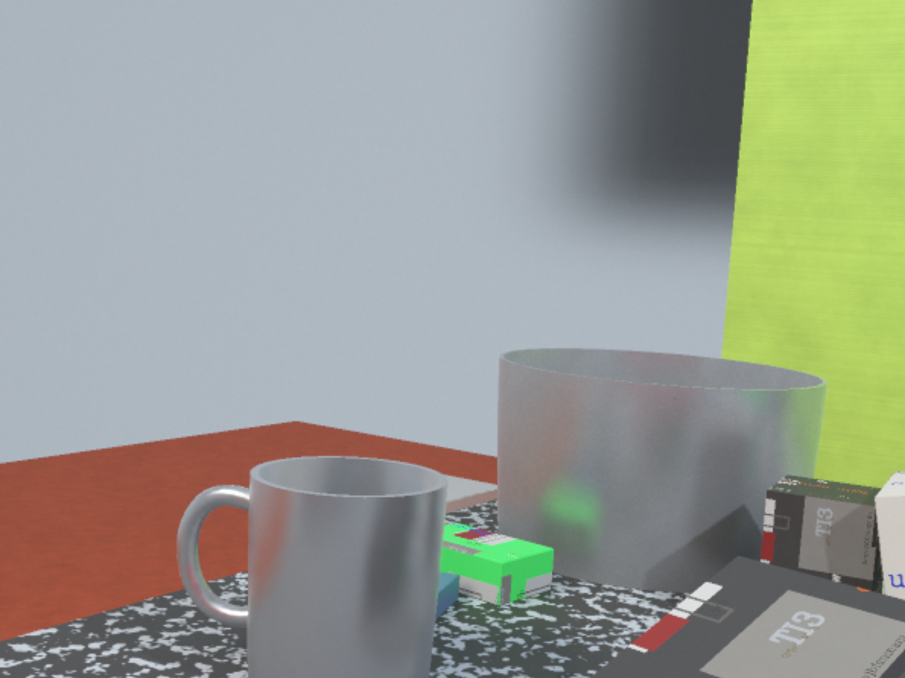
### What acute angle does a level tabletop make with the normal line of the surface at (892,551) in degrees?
0

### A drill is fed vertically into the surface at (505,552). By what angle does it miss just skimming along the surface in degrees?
89

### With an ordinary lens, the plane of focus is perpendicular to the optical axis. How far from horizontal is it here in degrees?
85

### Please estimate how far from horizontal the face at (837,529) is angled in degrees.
90

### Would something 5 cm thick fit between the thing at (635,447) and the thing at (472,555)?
nope

